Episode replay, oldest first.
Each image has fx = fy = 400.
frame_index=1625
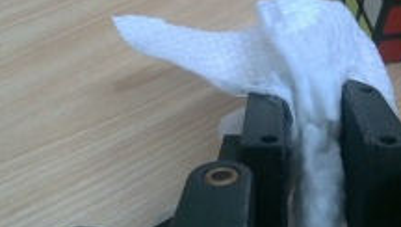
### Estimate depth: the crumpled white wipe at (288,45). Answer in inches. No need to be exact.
Close to 4 in.

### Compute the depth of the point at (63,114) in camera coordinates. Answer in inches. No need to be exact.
7 in or so.

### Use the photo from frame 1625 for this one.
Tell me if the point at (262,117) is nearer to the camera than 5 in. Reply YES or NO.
YES

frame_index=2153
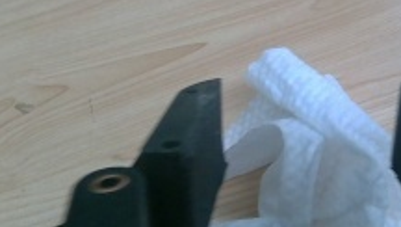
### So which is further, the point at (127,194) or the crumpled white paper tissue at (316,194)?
It's the crumpled white paper tissue at (316,194).

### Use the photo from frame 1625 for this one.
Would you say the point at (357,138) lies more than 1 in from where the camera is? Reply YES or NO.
YES

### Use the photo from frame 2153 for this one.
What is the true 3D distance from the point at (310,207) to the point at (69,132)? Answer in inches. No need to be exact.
They're about 5 in apart.

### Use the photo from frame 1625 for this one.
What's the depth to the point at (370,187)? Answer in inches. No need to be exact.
I'd estimate 3 in.

